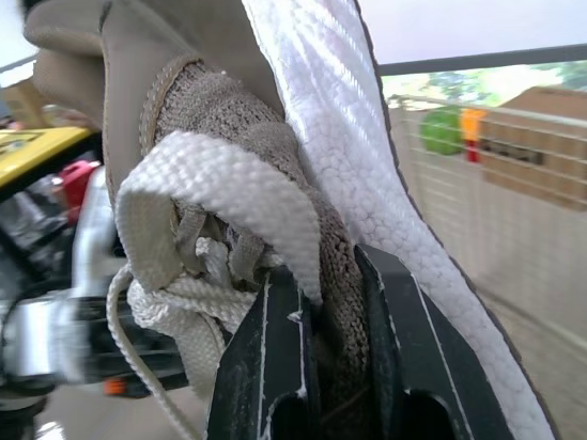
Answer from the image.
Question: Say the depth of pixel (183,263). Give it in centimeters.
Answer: 9.4 cm.

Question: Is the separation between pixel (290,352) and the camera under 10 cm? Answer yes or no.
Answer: Yes.

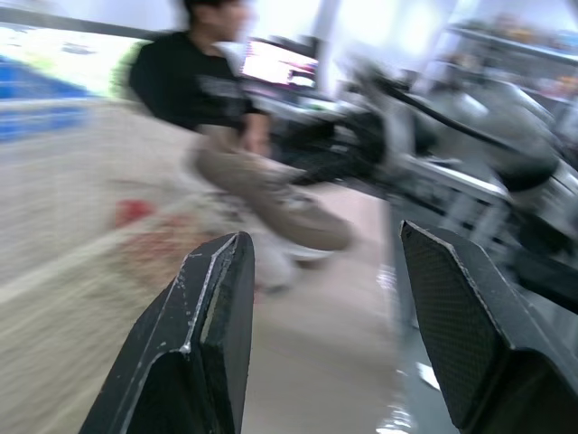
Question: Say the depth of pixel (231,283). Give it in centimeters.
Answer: 7.0 cm.

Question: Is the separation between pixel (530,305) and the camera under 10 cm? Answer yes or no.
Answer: Yes.

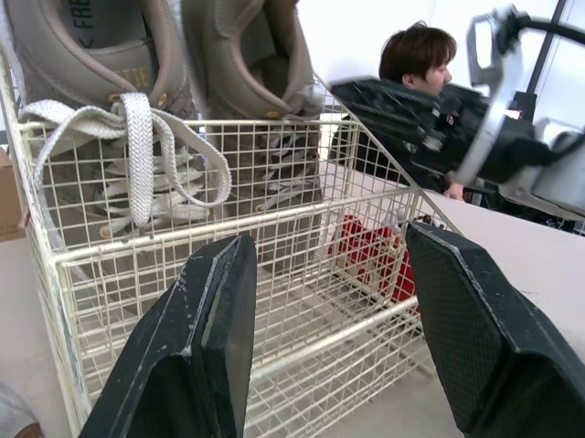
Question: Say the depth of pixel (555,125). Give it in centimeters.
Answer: 22.1 cm.

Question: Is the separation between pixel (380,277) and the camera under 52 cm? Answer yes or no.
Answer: Yes.

